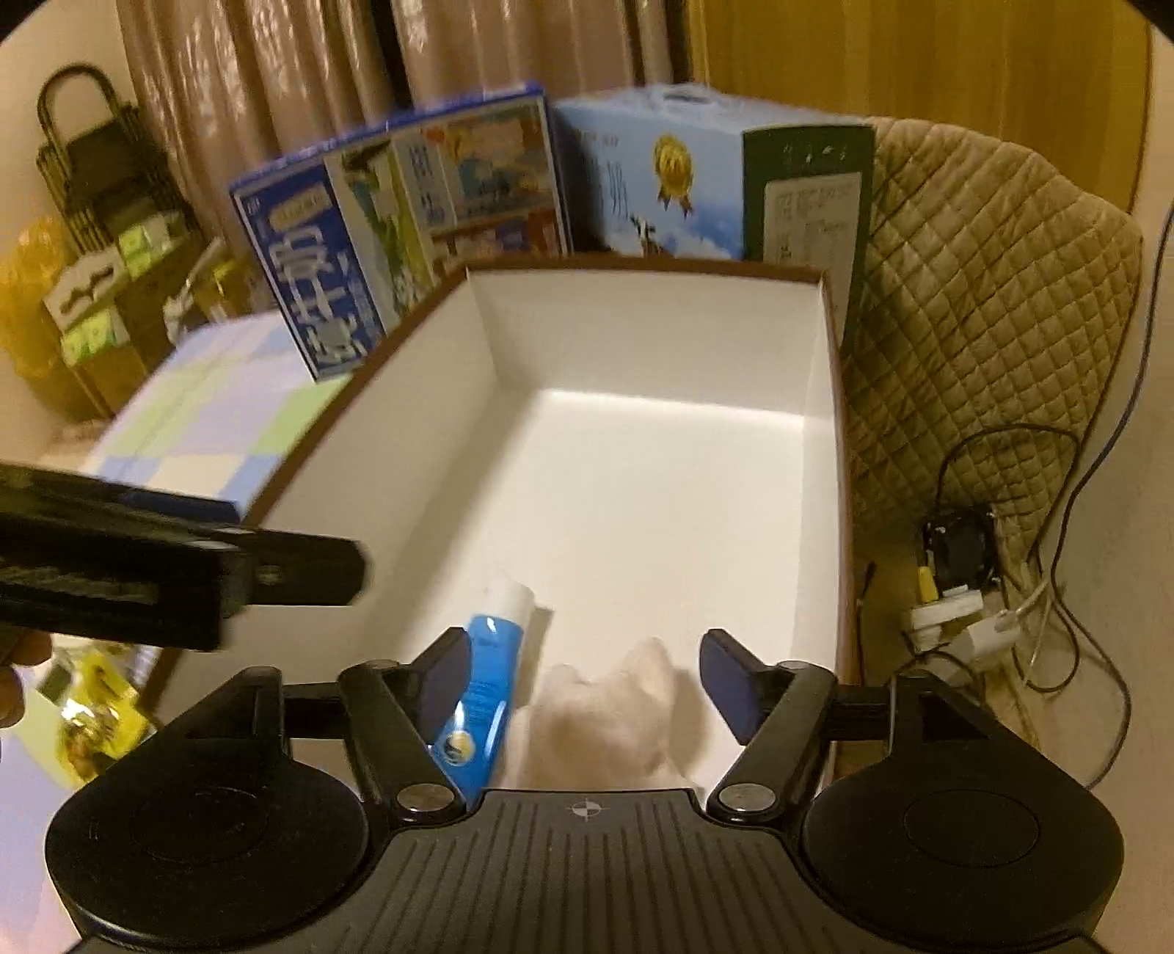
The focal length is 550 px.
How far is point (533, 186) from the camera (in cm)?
40.5
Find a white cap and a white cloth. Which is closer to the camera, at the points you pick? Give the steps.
White cap: at (507, 601), depth ≈ 27.9 cm
White cloth: at (585, 737), depth ≈ 20.0 cm
Compare the depths: 20.0 < 27.9
Closer: white cloth
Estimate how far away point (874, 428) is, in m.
0.540
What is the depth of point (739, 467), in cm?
35.4
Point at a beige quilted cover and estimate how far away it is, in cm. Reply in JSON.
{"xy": [1000, 276], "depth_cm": 39.4}
